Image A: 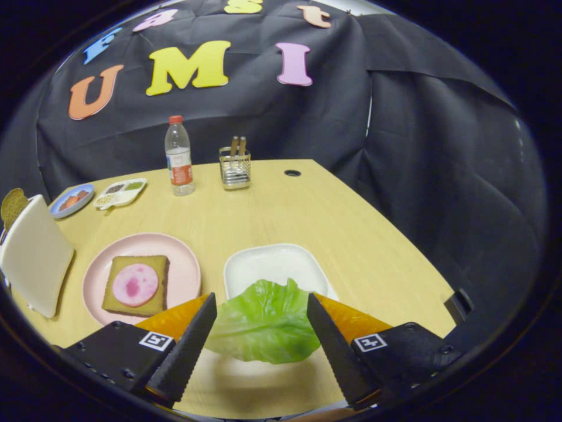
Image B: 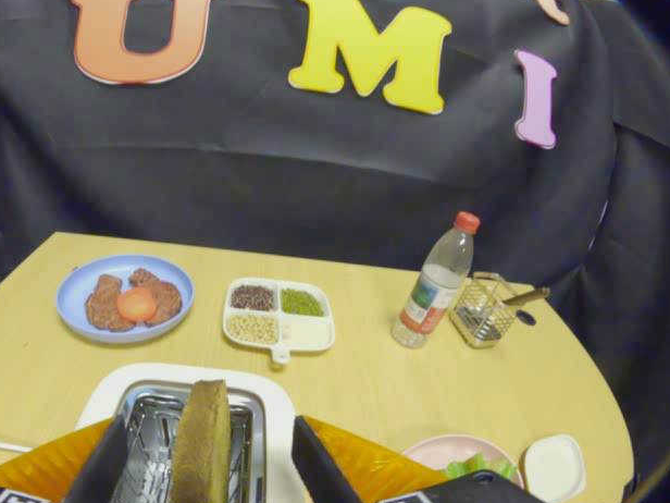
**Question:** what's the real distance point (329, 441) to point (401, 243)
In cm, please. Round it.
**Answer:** About 79cm.

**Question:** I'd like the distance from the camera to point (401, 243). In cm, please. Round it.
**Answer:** About 88cm.

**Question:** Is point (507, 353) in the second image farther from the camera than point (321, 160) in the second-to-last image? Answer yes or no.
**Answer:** No.

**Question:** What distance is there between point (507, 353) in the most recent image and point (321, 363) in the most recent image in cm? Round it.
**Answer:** About 37cm.

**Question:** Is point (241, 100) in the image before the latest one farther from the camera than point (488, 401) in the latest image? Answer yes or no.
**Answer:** Yes.

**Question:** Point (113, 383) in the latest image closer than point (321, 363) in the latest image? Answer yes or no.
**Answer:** Yes.

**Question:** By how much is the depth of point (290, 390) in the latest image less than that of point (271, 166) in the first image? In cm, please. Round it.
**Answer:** 33cm.

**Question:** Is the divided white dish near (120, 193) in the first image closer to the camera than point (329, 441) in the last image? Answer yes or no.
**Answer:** No.

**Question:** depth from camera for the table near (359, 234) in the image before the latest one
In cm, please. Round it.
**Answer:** About 36cm.

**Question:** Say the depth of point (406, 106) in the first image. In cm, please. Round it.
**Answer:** About 55cm.

